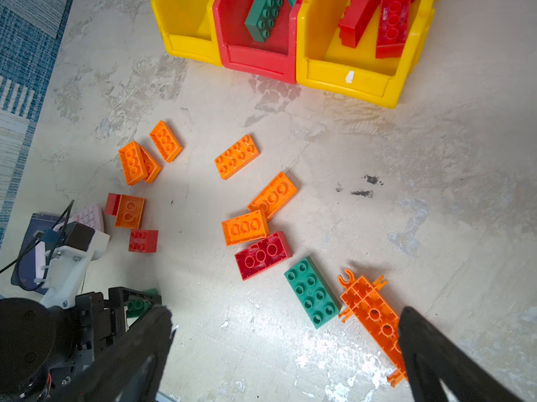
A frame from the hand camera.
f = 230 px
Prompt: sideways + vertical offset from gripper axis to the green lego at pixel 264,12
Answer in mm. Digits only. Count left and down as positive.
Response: [+23, -153]

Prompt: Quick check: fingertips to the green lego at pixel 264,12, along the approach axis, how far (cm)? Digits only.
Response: 32.8

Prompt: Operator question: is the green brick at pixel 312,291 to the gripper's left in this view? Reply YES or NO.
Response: NO

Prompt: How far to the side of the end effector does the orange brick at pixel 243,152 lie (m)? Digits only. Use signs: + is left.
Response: +0.053

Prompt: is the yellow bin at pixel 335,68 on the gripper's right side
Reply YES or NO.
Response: YES

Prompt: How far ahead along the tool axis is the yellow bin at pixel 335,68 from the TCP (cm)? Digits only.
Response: 22.4

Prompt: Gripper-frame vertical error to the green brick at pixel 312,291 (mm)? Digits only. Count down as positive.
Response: +115

